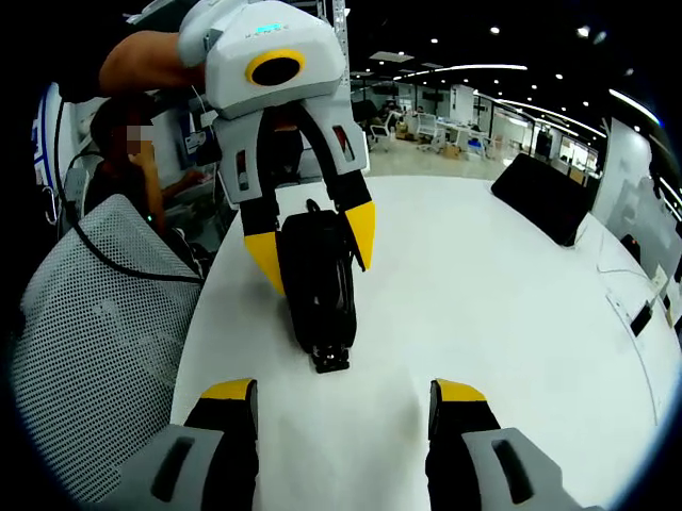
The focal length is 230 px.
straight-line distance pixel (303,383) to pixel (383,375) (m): 0.059
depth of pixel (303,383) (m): 0.150
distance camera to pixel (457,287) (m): 0.211
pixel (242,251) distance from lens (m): 0.284
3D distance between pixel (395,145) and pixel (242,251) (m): 4.274
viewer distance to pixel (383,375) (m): 0.152
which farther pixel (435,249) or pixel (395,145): pixel (395,145)
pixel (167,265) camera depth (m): 0.207
